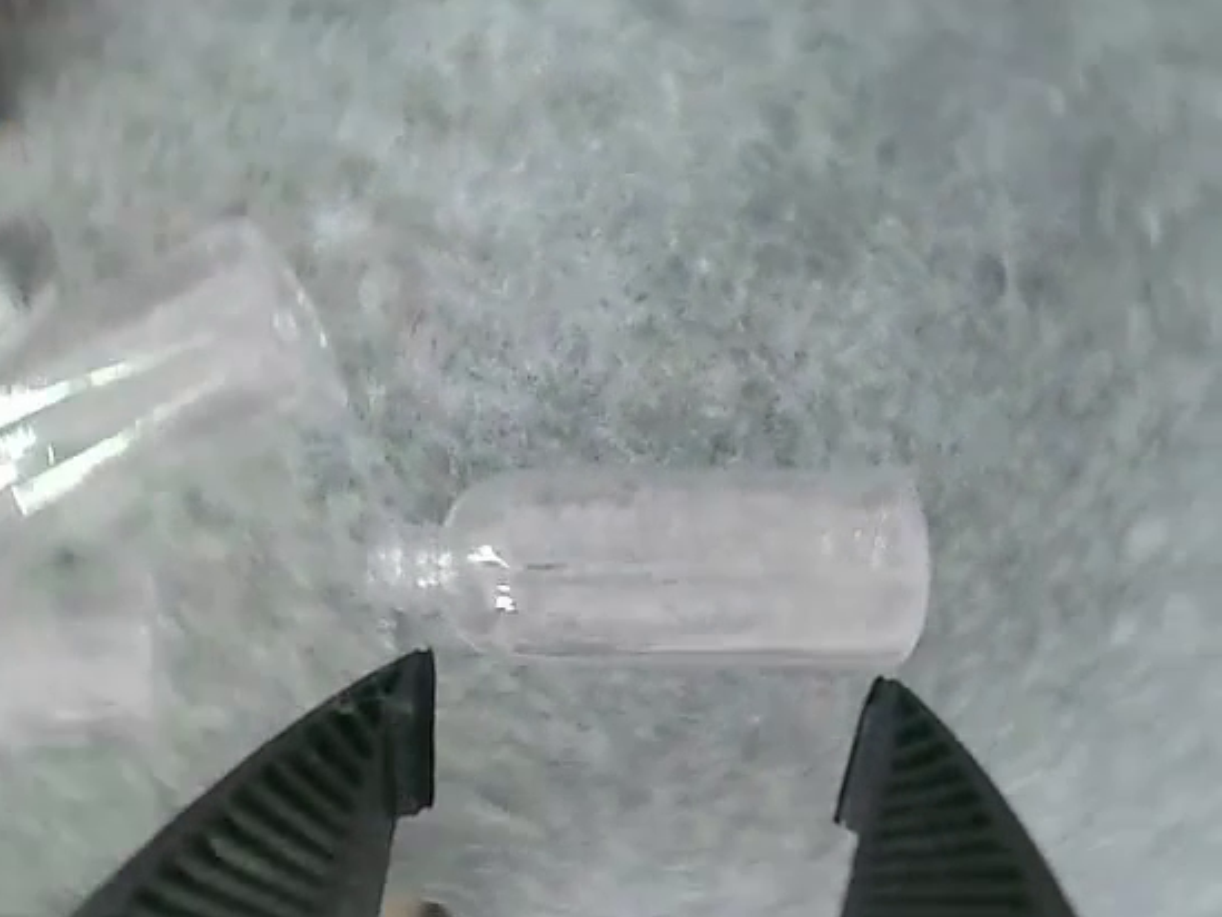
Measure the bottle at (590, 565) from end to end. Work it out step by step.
Physical size ≈ 13.2 cm
Endpoints: (370, 564), (929, 569)
Size in the image = √((929 − 370)² + (569 − 564)²) = 559 px
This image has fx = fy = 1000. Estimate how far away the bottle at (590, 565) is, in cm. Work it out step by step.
Distance from the camera = focal length × physical size ÷ size in the image = 1000 × 13.2 ÷ 559 = 23.6 cm
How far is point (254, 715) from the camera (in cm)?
24.9
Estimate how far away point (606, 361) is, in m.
0.222
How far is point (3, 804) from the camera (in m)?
0.255
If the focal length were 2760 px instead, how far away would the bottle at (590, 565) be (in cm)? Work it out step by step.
Distance from the camera = focal length × physical size ÷ size in the image = 2760 × 13.2 ÷ 559 = 65.2 cm
